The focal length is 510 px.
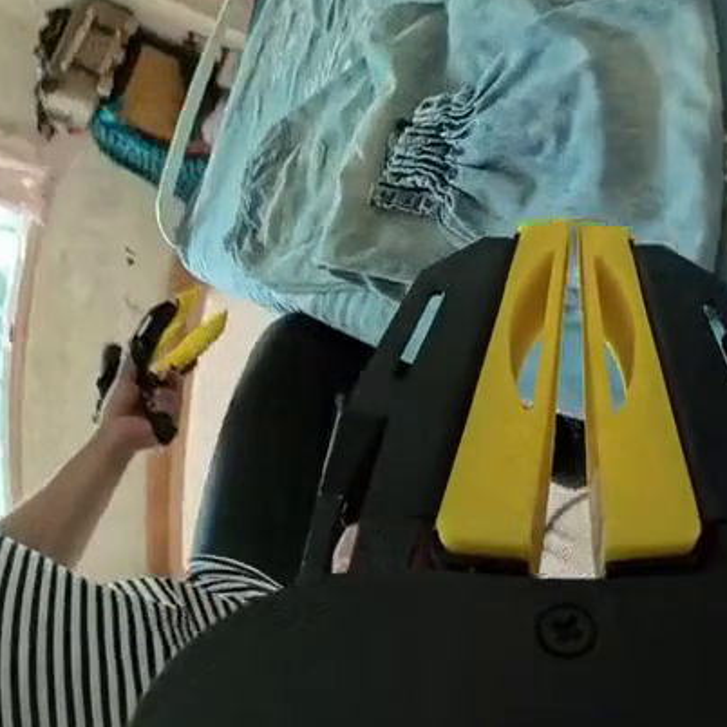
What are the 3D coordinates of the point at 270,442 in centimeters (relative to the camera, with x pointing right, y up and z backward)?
(-11.7, -9.6, -64.7)

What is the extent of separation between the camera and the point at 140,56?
2.370 meters

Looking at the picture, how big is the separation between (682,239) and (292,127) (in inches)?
26.85

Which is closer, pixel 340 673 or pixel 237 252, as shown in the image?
pixel 340 673

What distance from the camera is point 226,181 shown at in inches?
44.44

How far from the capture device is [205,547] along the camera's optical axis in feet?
2.058

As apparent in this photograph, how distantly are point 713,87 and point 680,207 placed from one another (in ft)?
0.287

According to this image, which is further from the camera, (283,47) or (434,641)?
(283,47)

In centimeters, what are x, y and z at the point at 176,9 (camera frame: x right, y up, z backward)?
(-105.3, 155.7, -208.4)

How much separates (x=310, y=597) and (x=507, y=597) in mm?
23

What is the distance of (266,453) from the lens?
2.103 feet

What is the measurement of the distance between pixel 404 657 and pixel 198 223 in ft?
4.344

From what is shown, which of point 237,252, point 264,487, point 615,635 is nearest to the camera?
point 615,635

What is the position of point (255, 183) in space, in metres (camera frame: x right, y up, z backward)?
(-0.192, 0.284, -0.832)

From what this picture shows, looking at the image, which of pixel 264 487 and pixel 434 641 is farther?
pixel 264 487

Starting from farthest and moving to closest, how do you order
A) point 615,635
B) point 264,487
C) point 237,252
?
point 237,252
point 264,487
point 615,635

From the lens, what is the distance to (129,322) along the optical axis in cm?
348.4

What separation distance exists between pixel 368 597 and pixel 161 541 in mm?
3972

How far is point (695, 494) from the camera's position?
0.059 m

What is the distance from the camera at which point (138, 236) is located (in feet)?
10.980

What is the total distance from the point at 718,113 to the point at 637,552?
316 millimetres

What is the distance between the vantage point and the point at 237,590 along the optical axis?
564 mm

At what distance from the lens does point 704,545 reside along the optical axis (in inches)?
2.23
